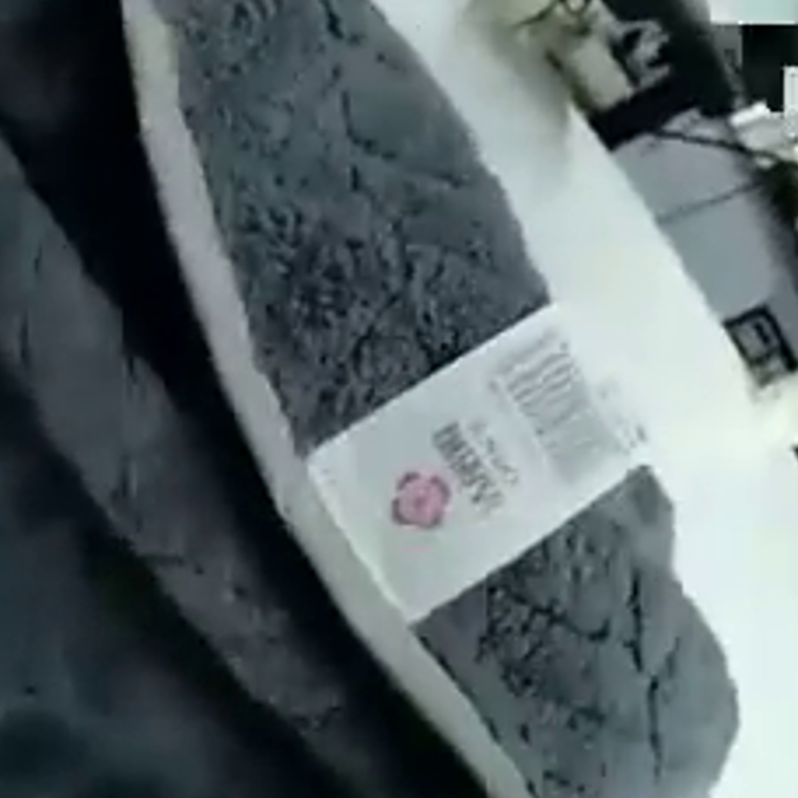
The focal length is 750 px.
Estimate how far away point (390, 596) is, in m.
0.111
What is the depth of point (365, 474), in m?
0.111
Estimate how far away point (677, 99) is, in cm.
50.0
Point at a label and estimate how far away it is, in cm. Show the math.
Pixel: (516, 435)
Edges: (427, 381), (534, 545)
Size in pixels = √((534 - 427)² + (545 - 381)²) = 196 px
Real size ≈ 3.1 cm
Depth = focal length × real size / size in pixels = 750 × 3.1 / 196 = 11.9 cm
